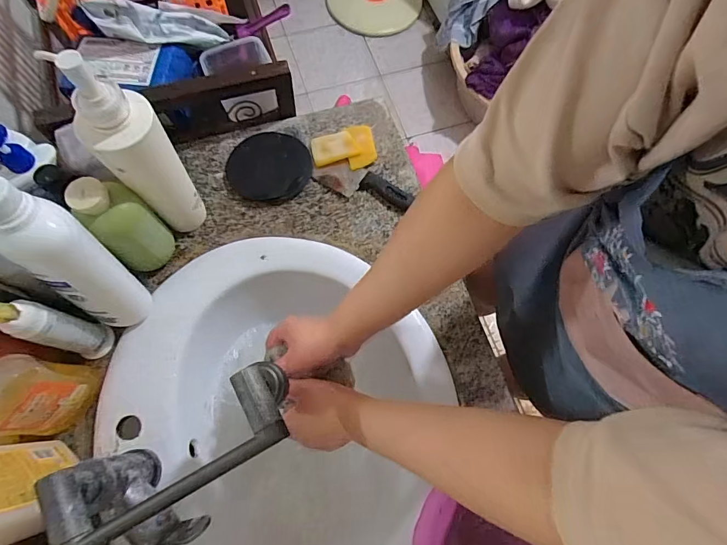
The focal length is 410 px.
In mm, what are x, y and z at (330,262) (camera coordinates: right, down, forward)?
(-46, -14, 581)

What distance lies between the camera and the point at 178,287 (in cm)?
55.7

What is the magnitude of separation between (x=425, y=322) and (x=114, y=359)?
0.402 meters

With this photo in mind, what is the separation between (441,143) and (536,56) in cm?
129.4

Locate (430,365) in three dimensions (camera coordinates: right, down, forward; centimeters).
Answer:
(8.9, 12.4, 54.7)

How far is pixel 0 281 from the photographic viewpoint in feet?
1.474

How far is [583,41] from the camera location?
237 millimetres

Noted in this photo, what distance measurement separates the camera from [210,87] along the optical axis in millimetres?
576

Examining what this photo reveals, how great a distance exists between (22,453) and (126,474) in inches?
4.72

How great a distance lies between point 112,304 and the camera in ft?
1.550

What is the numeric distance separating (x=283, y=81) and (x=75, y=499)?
1.780ft

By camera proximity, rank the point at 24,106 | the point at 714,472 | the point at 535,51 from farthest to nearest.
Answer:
the point at 24,106
the point at 535,51
the point at 714,472

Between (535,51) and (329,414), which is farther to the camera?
(329,414)

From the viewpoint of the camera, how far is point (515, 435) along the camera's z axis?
1.026 ft

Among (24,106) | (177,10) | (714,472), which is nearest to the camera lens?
(714,472)

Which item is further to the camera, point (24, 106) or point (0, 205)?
point (24, 106)

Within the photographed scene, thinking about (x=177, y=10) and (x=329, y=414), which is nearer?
(x=329, y=414)

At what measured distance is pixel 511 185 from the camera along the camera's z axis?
12.50 inches

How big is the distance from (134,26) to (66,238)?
1.247ft

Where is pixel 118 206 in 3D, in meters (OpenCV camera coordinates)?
(-0.274, -0.074, 0.460)

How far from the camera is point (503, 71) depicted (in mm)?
1266

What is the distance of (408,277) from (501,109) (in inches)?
6.51

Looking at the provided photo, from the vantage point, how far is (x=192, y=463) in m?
0.500
